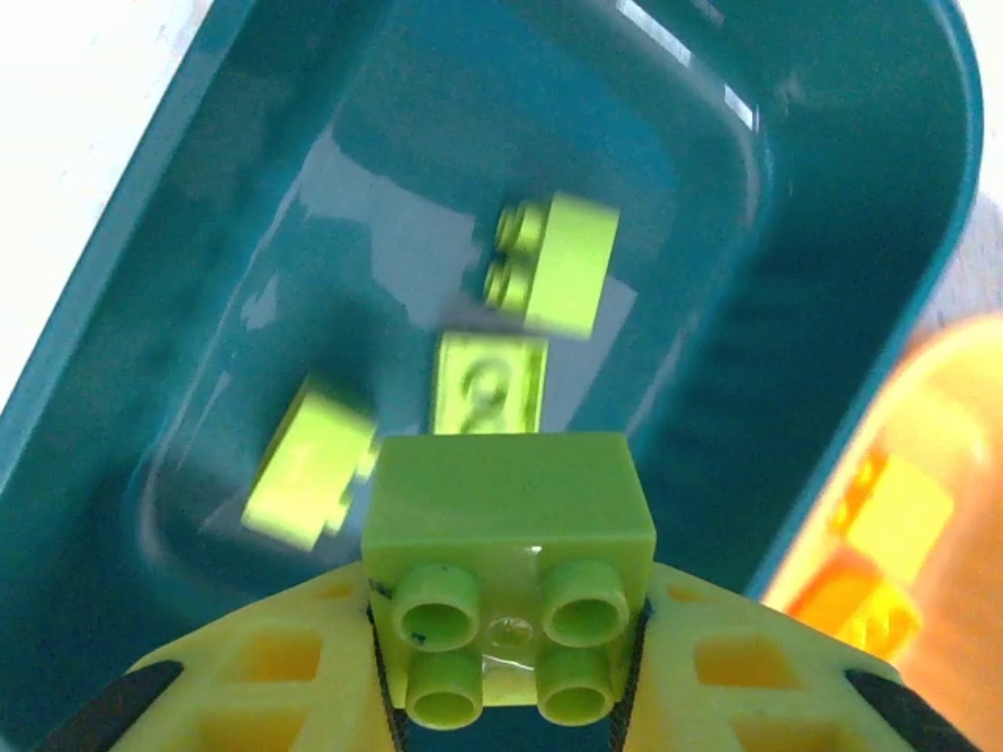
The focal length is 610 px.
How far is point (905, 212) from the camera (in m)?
0.160
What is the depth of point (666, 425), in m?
0.202
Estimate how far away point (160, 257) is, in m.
0.124
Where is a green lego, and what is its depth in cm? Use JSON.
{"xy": [510, 541], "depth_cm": 6.7}
